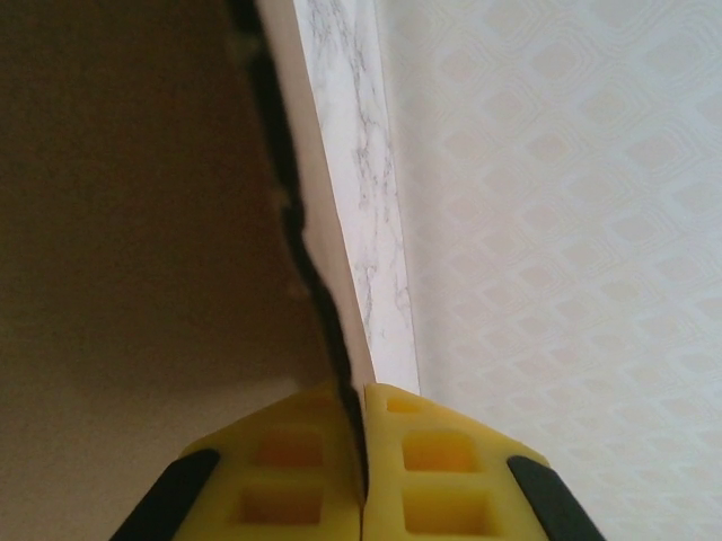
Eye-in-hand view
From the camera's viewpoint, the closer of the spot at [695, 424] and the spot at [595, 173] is the spot at [595, 173].
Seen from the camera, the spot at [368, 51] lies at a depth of 32.0 cm.
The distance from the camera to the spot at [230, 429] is 7.0 cm.
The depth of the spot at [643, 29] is 27.8 cm.
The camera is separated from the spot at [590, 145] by 33.1 cm.
